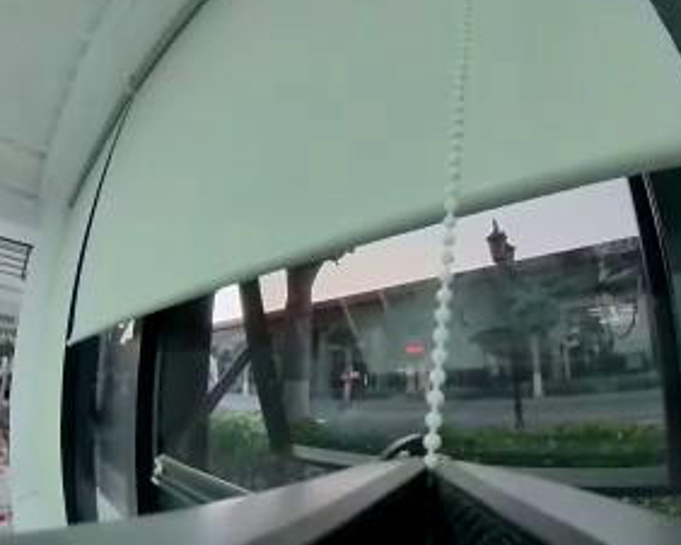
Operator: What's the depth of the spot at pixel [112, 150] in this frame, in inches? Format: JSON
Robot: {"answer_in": 56.7}
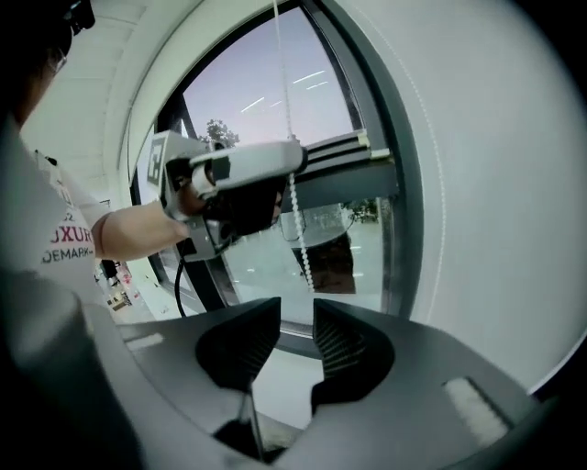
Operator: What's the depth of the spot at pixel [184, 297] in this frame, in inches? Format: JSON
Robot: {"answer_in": 39.1}
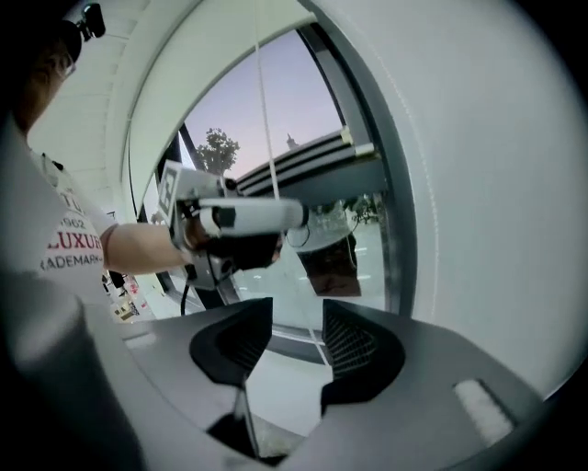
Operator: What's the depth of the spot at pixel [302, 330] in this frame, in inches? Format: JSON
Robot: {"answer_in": 23.3}
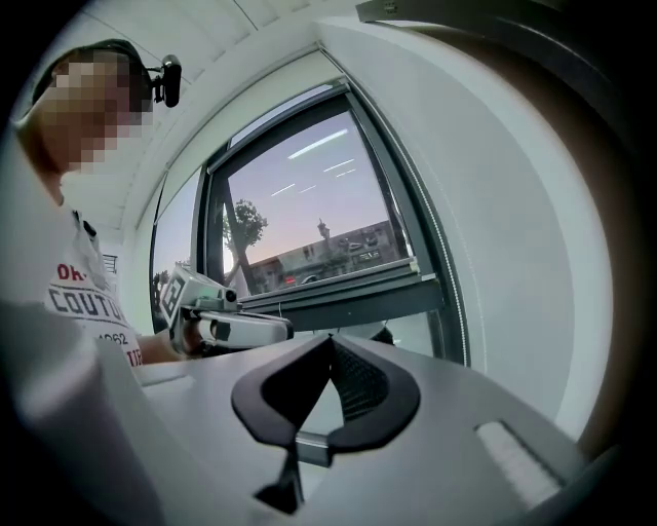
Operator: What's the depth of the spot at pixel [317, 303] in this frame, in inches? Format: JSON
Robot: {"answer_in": 15.6}
